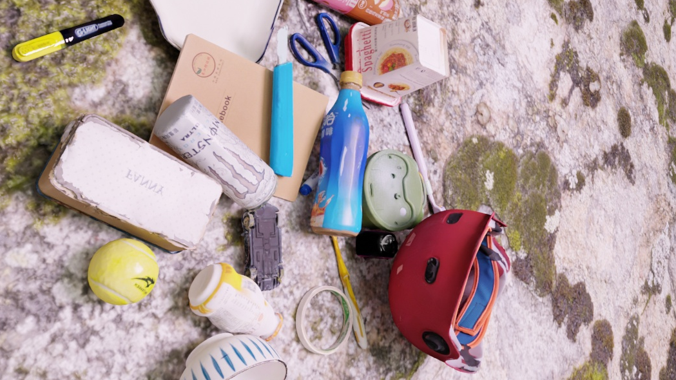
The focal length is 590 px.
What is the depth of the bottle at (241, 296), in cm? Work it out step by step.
Opposite edges: (194, 278), (278, 333)
True span across the line of sight ≈ 11.2 cm
Apparent span = √((278 − 194)² + (333 − 278)²) = 100 px
Distance from the camera = focal length × true span / apparent span = 590 × 11.2 / 100 = 66.1 cm
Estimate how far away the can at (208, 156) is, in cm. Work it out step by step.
Opposite edges: (166, 108), (270, 199)
True span across the line of sight ≈ 15.5 cm
Apparent span = √((270 − 166)² + (199 − 108)²) = 138 px
Distance from the camera = focal length × true span / apparent span = 590 × 15.5 / 138 = 66.3 cm
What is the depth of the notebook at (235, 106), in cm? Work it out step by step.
Opposite edges: (168, 84), (312, 149)
True span across the line of sight ≈ 19.2 cm
Apparent span = √((312 − 168)² + (149 − 84)²) = 158 px
Distance from the camera = focal length × true span / apparent span = 590 × 19.2 / 158 = 71.7 cm
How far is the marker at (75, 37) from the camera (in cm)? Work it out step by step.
Opposite edges: (12, 56), (124, 19)
True span across the line of sight ≈ 12.3 cm
Apparent span = √((124 − 12)² + (56 − 19)²) = 118 px
Distance from the camera = focal length × true span / apparent span = 590 × 12.3 / 118 = 61.5 cm
